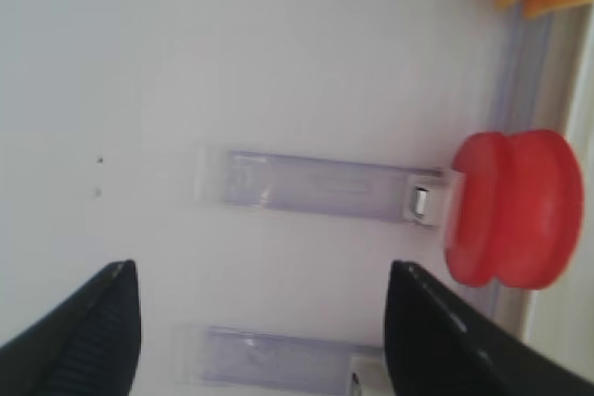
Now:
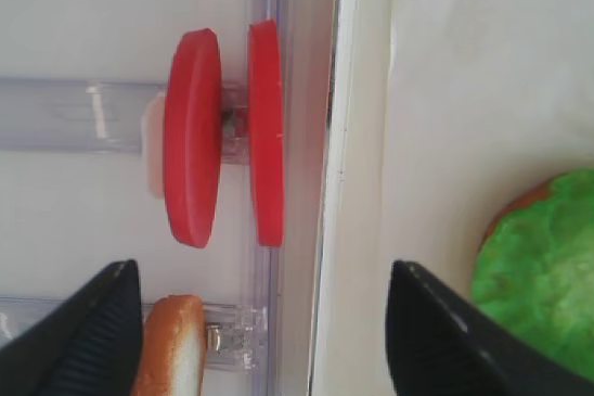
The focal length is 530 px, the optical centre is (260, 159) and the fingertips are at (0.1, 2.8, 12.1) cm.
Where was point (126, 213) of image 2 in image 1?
[372, 268]
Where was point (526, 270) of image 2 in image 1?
out of view
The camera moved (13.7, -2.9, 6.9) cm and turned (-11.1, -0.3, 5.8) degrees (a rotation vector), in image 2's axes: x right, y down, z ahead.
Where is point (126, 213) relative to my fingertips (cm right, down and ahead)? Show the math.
Match in image 1: (372, 268)
Lens distortion: small
Corrected for the turn = (372, 268) rotated by (11.1, 0.3, -5.8) degrees = (378, 152)
Parallax in x = 378 − 126 = 252 px
Pixels from centre = 378 − 260 = 118 px
Depth = (focal length × move right − pixels from centre × move ahead) / parallax = (530 × 13.7 − 118 × 6.9) / 252 = (7261 − 814.2) / 252 = 6446.8 / 252 = 25.6 cm
Right of the camera = (x − centre x) × depth / focal length = (126 − 260) × 25.6 / 530 = -6.5 cm
Down from the camera = (y − centre y) × depth / focal length = (213 − 159) × 25.6 / 530 = 2.6 cm
Offset = (right, down, depth) − fingertips = (-6.5, 2.6, 25.6) − (0.1, 2.8, 12.1) = (-6.6, -0.2, 13.5) cm
Would closing now pinch that exact spot? no
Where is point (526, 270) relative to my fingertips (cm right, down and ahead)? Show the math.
Match in image 1: out of view, so can't triangulate
Estimated depth ≈ 23.8 cm
Right of the camera = (x − centre x) × depth / focal length = (526 − 260) × 23.8 / 530 = 11.9 cm
Down from the camera = (y − centre y) × depth / focal length = (270 − 159) × 23.8 / 530 = 5.0 cm
Offset = (right, down, depth) − fingertips = (11.9, 5.0, 23.8) − (0.1, 2.8, 12.1) = (11.8, 2.2, 11.7) cm
Would closing now pinch that exact spot? no
